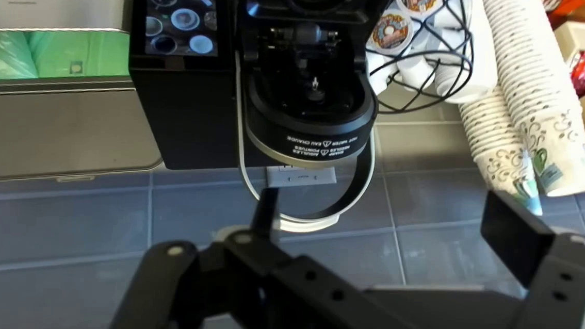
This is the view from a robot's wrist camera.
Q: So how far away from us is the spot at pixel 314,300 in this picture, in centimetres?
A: 8.3 centimetres
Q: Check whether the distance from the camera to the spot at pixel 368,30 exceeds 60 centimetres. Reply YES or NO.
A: NO
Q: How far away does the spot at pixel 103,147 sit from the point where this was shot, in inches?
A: 19.8 inches
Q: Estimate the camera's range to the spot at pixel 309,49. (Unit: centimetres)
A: 32.6 centimetres
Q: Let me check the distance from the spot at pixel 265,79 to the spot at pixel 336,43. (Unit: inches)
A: 3.0 inches
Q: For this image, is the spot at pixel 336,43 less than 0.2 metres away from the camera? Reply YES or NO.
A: NO
